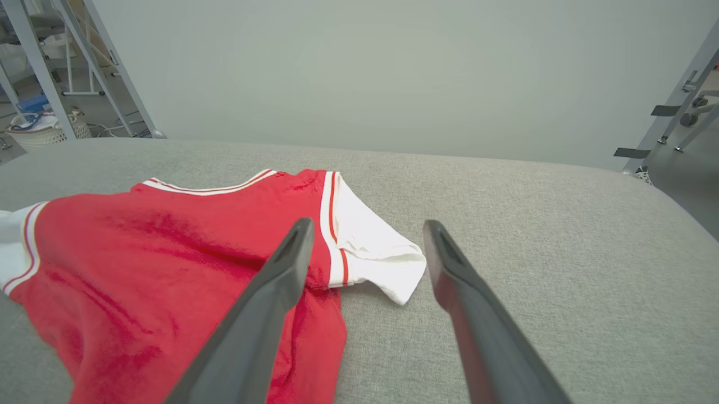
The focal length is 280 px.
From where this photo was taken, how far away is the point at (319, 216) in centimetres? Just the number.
26.7
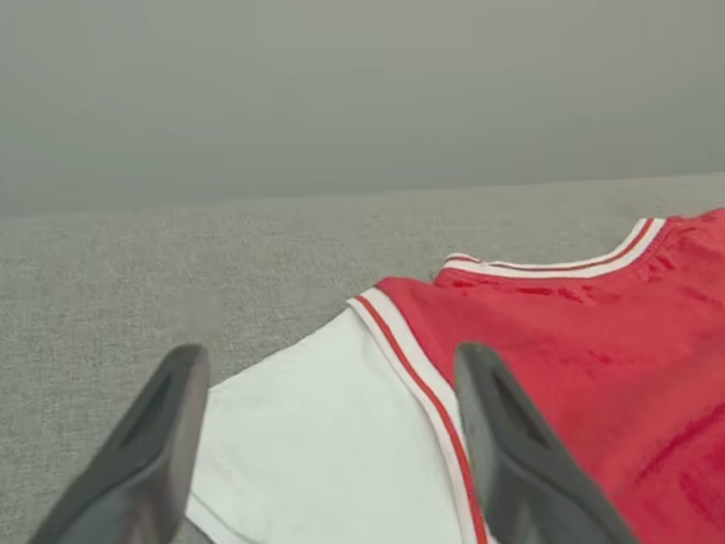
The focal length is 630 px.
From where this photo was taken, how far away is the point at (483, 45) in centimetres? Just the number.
62.9
